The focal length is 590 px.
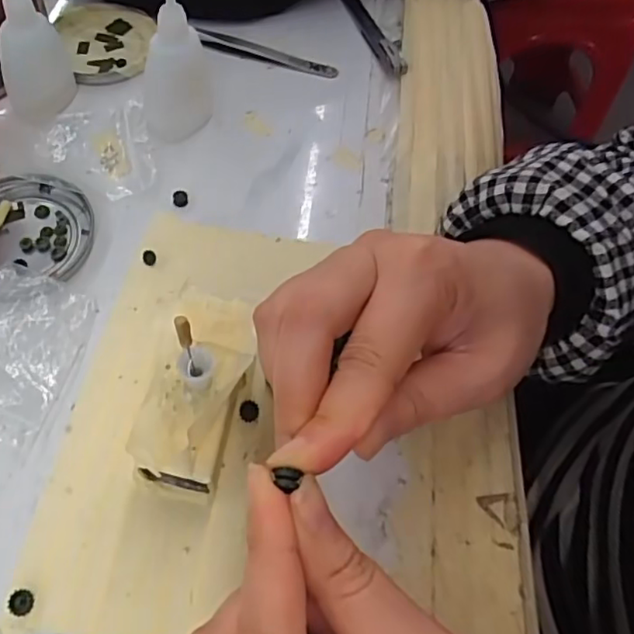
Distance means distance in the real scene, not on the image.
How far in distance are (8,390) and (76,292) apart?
0.059 m

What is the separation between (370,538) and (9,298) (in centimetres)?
19.4

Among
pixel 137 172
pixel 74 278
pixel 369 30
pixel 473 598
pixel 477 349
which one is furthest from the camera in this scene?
pixel 369 30

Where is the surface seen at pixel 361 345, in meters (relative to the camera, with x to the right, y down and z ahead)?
(0.012, 0.008, 0.193)

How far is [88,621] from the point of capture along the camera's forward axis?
23.2cm

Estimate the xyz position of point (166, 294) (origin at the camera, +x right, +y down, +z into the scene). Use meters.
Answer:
(-0.079, -0.012, 0.300)

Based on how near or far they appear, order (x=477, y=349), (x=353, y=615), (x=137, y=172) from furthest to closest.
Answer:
(x=137, y=172) > (x=477, y=349) > (x=353, y=615)

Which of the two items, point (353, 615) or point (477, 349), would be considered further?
point (477, 349)

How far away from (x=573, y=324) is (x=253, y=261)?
0.494ft

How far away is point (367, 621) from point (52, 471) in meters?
0.152

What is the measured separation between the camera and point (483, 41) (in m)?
0.425

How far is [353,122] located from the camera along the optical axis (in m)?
0.373

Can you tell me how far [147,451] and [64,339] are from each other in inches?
3.49

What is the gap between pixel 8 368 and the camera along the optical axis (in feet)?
0.850

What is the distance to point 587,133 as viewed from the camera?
1.190m

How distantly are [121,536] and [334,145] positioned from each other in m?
0.244

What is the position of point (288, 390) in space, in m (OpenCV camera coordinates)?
(-0.010, 0.022, 0.190)

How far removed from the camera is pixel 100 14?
0.393 meters

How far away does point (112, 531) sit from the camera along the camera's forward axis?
0.813 feet

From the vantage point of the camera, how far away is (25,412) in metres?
0.257

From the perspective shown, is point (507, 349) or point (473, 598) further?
point (473, 598)

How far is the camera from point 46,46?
318 mm
